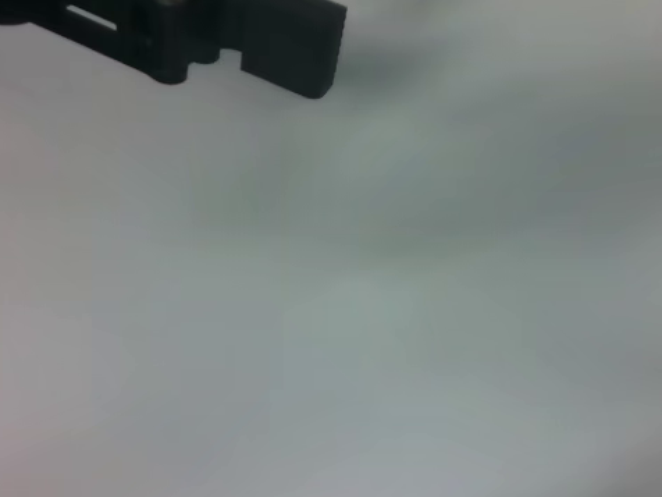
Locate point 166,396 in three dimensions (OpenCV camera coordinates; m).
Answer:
(-0.045, 0.040, 0.230)

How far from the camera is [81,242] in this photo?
257 millimetres

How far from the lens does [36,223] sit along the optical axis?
10.37 inches

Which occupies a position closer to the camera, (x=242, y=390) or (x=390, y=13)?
(x=242, y=390)

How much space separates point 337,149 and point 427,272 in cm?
5.1

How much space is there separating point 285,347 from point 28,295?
0.261ft

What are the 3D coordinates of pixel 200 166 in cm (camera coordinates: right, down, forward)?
(-4.0, -2.5, 26.4)

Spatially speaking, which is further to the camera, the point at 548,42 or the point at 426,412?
the point at 548,42

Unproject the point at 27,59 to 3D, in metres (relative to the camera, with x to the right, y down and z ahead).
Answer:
(-0.103, -0.064, 0.298)

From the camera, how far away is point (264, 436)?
0.722 feet

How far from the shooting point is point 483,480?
0.674 ft

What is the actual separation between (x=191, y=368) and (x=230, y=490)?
0.04 m

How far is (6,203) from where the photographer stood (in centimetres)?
26.9

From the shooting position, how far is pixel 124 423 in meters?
0.23

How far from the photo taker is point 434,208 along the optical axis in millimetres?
244

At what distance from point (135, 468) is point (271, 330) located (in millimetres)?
50

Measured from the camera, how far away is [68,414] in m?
0.23

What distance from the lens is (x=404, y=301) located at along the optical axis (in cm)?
23.2

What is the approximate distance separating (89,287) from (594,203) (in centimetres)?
14.7

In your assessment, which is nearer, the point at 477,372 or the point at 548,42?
the point at 477,372

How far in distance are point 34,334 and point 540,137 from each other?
158 millimetres
